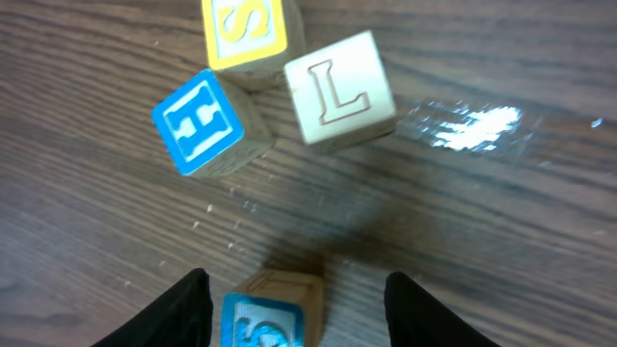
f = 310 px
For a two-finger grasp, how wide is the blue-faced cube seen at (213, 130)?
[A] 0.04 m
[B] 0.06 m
[A] 0.04 m
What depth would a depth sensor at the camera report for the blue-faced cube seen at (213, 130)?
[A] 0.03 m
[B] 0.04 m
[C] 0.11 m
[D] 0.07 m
[C] 0.11 m
